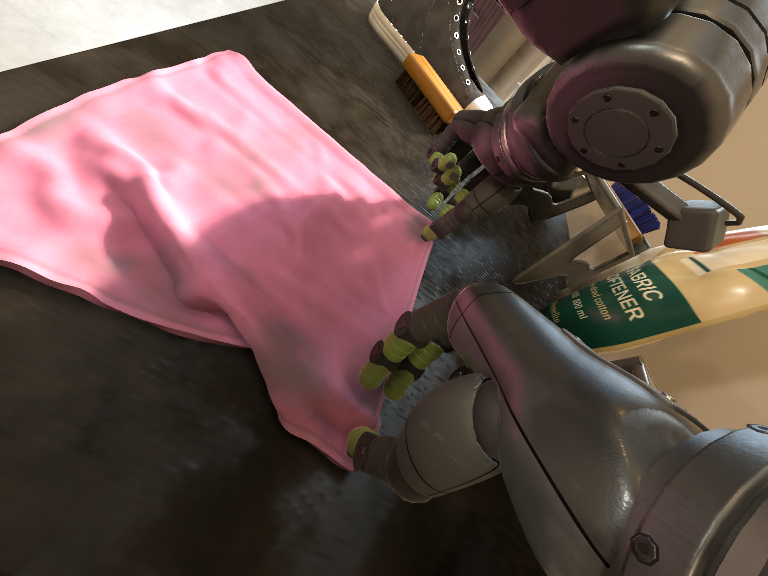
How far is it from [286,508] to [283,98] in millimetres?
337

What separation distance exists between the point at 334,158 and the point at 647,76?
0.259 m

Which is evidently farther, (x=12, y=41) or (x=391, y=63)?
(x=12, y=41)

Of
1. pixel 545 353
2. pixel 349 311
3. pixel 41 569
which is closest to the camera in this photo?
pixel 545 353

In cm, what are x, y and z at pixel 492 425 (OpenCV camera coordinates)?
(2.9, 3.7, 8.8)

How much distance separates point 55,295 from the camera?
158 millimetres

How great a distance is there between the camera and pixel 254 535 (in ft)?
0.524

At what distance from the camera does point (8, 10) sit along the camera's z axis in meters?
0.956

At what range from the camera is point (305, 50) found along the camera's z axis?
393mm

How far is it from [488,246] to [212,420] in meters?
0.368

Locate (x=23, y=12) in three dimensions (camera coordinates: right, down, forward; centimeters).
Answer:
(-107.7, -82.3, 97.9)

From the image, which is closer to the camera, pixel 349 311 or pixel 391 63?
pixel 349 311

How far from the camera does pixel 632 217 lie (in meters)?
0.474

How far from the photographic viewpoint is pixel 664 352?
0.428 meters

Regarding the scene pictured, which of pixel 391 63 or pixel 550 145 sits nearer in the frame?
pixel 550 145

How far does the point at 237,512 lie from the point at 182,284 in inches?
4.74

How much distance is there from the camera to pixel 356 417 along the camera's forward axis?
0.206 meters

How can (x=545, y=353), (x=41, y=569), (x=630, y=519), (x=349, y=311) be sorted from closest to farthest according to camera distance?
(x=630, y=519) < (x=545, y=353) < (x=41, y=569) < (x=349, y=311)

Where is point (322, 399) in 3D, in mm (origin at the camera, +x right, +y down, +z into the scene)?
(-36, 66, 194)

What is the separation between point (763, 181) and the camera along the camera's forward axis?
0.451 metres

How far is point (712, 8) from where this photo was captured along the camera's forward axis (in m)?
0.109

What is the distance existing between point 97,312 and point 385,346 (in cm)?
14.7

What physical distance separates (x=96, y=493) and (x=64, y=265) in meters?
0.107
